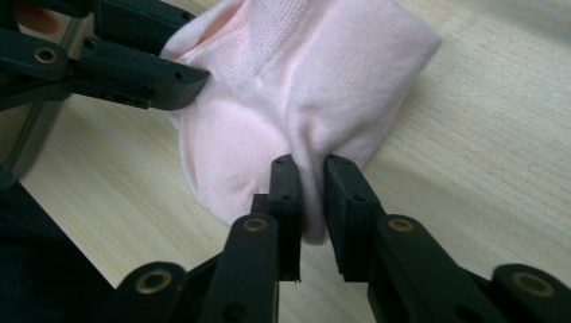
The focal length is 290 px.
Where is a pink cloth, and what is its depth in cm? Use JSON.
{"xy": [314, 63], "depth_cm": 7.9}
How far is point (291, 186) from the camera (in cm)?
7.6
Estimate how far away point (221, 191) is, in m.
0.100
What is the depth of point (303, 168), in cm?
8.6
